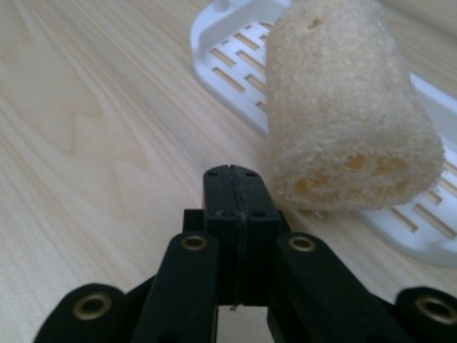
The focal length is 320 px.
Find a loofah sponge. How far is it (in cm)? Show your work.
Location: (356, 151)
Edge pixels: (268, 102), (414, 99)
Size in the image = sqrt((414 - 268)^2 + (102 - 99)^2) = 146 px
Real size ≈ 4.4 cm
Depth = focal length * real size / size in the image = 320 * 4.4 / 146 = 9.6 cm
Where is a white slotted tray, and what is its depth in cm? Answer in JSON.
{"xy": [447, 228], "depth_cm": 12.2}
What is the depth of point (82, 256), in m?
0.125
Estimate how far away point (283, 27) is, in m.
0.125
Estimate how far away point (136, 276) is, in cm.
12.1
